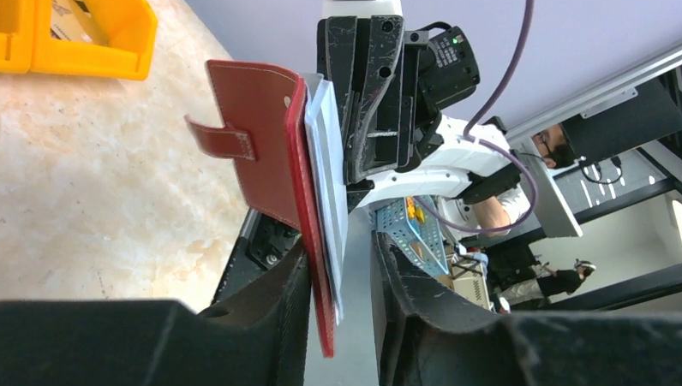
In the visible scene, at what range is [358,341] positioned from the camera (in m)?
0.592

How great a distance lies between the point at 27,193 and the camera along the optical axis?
28.7cm

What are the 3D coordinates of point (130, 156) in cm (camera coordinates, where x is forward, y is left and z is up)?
(38.4, 21.8, 3.8)

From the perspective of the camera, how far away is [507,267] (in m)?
4.053

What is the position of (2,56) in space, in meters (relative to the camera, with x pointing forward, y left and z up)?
(0.282, 0.256, 0.104)

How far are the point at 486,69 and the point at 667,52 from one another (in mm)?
322

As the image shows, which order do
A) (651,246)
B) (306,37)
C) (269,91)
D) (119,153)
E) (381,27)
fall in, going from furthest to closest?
1. (651,246)
2. (306,37)
3. (119,153)
4. (381,27)
5. (269,91)

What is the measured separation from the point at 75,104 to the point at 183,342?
408mm

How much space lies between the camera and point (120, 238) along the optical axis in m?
0.336

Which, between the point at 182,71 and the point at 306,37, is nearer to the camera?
the point at 182,71

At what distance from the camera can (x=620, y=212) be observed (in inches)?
152.79

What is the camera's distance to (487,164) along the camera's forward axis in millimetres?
524

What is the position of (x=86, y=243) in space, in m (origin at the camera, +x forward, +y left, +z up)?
(0.309, 0.212, -0.042)

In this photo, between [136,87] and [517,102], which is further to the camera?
[517,102]

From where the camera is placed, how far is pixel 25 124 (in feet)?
1.014

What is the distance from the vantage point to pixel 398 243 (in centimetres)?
85.1

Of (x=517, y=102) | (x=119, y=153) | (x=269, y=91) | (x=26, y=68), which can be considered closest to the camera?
(x=269, y=91)

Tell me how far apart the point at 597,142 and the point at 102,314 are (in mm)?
1003

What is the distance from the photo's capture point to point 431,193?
0.554 metres

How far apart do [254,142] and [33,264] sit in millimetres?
220

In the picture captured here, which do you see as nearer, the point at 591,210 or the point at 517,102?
the point at 517,102

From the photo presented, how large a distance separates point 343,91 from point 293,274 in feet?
0.510

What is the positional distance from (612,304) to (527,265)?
32.39 inches
